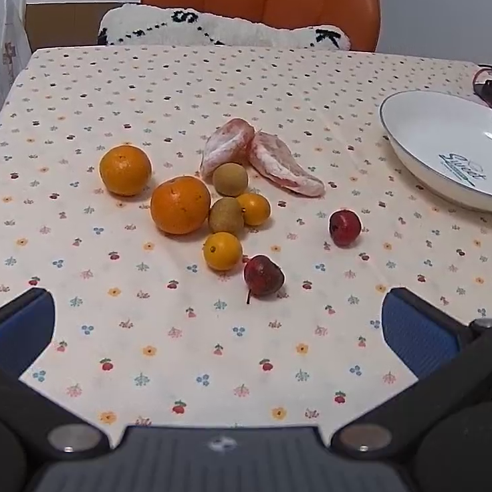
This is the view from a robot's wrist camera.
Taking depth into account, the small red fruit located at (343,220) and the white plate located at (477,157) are 23.9 centimetres apart.
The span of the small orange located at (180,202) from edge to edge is 4.2 centimetres.
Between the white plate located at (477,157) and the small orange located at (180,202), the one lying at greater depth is the white plate.
